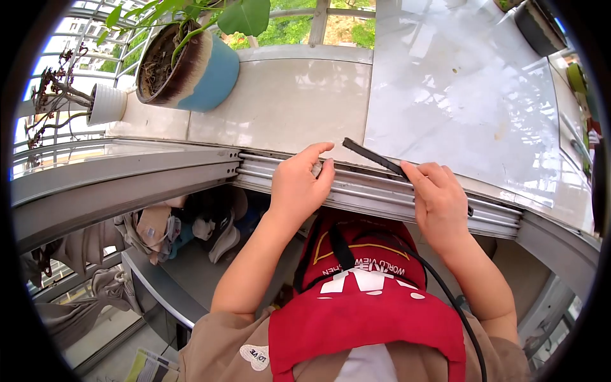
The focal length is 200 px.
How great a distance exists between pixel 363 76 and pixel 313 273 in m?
0.392

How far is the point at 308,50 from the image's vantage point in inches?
12.24

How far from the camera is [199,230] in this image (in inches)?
20.27

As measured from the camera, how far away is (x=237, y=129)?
0.369 m

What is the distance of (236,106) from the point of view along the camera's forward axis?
36.2 cm

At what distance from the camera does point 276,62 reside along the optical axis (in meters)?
0.328

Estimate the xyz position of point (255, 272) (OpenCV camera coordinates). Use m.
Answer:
(-0.075, 0.119, 0.251)

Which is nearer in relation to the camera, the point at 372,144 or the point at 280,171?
the point at 280,171

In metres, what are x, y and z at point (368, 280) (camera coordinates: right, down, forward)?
(0.084, 0.130, 0.246)

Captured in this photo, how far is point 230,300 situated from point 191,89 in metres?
0.349

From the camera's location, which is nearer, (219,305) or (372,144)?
(219,305)

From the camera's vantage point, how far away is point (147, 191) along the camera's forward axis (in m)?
0.297

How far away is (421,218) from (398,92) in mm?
219

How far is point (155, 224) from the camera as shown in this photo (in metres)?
0.349

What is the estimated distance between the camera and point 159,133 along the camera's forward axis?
1.398 feet

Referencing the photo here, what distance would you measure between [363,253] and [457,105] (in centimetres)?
34.0

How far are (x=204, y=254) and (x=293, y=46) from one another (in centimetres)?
70.2

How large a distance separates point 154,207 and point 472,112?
71.0 centimetres

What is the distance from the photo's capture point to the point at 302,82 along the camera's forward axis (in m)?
0.325

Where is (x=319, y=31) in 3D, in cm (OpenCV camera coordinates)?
(2.1, -31.1, 29.5)
